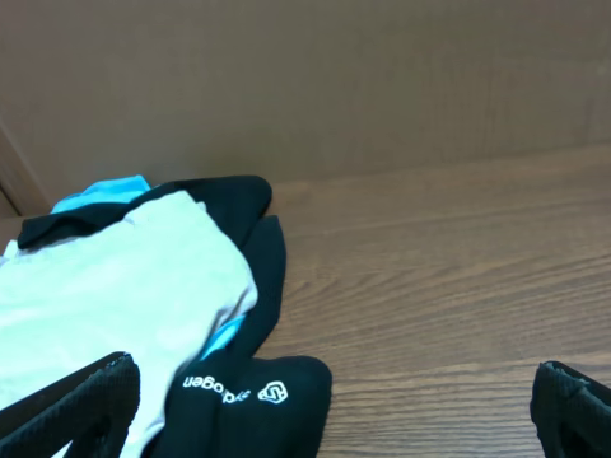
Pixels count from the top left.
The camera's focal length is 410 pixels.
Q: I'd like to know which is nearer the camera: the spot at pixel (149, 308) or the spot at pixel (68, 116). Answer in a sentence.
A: In the depth comparison of the spot at pixel (149, 308) and the spot at pixel (68, 116), the closer one is the spot at pixel (149, 308).
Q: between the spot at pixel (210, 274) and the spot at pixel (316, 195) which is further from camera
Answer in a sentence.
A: Comparing the spot at pixel (316, 195) and the spot at pixel (210, 274), the more distant object is the spot at pixel (316, 195).
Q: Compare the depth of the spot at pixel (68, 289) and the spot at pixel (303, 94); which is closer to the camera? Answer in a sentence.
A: Comparing how far the spot at pixel (68, 289) and the spot at pixel (303, 94) are from the camera, the nearer is the spot at pixel (68, 289).
